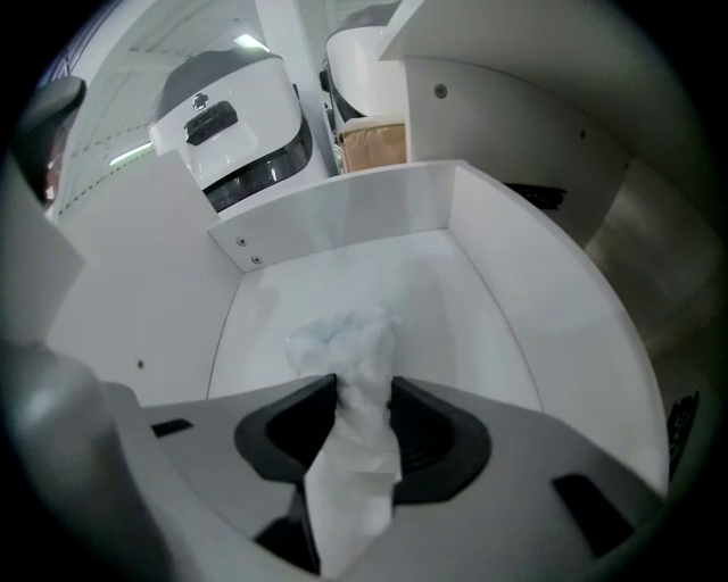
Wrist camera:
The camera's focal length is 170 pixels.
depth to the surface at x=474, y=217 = 14 centimetres
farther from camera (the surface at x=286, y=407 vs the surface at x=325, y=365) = the surface at x=325, y=365
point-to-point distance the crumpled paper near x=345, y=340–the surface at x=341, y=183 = 14 centimetres
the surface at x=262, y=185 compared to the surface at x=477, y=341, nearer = the surface at x=477, y=341
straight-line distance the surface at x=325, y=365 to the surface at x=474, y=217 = 18 centimetres
